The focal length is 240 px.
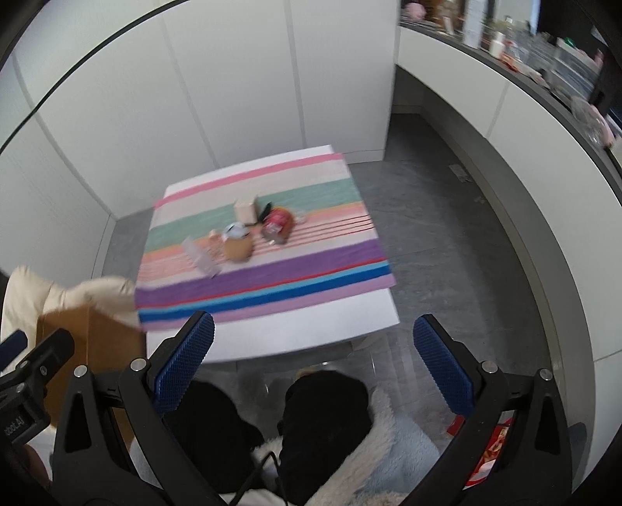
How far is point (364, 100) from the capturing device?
0.933m

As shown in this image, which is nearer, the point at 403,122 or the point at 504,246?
the point at 504,246

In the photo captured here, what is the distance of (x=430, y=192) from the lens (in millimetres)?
1137

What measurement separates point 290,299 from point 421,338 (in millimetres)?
375

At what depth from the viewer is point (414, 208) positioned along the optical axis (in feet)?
3.571

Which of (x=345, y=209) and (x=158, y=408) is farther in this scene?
(x=345, y=209)

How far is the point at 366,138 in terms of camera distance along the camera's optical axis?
3.707 feet

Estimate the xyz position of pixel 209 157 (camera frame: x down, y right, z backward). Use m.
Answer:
(-0.444, -0.516, -1.071)

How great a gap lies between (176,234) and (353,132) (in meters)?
0.940

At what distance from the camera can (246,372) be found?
798 mm

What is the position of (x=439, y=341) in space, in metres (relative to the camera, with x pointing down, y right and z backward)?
(0.038, 0.051, -0.081)

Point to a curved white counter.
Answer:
(525,129)

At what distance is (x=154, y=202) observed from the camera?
48.40 inches

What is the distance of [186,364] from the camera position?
0.077 m

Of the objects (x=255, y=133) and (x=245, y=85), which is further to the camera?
(x=255, y=133)

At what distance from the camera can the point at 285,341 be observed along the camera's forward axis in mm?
416

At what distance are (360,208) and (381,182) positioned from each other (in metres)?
0.723

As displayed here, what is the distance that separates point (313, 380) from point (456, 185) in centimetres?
126.6
